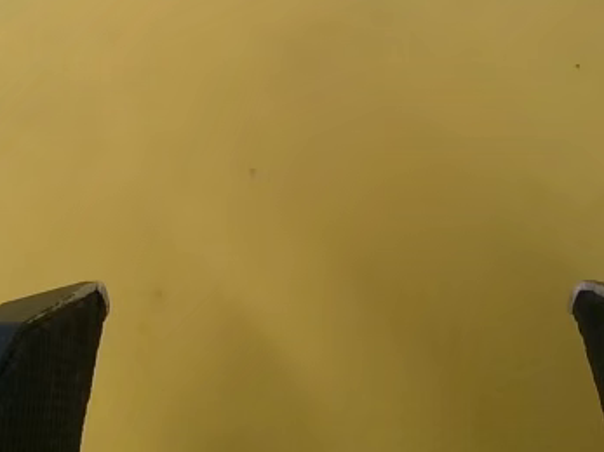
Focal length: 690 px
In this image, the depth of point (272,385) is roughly 13.4 cm.
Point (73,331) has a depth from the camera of 8.8 cm.
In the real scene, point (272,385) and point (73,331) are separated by 5.5 cm, point to point.
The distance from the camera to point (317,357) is 13.9 cm.
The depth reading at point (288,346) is 14.3 cm.
